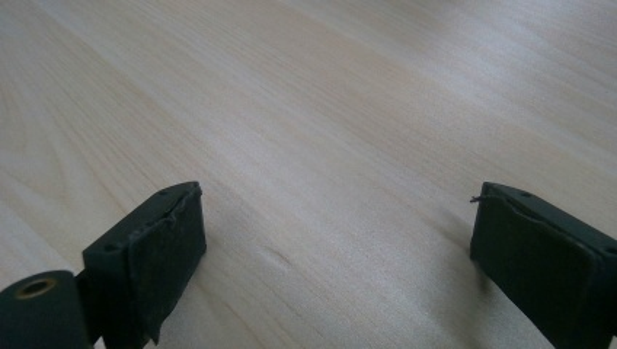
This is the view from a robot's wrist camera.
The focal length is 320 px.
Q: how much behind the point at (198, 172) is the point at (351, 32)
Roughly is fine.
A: 3cm
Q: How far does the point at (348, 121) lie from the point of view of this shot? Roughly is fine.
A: 13cm
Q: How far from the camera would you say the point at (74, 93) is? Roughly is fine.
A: 14cm
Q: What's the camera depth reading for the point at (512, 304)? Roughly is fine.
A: 10cm
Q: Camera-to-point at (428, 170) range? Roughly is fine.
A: 12cm
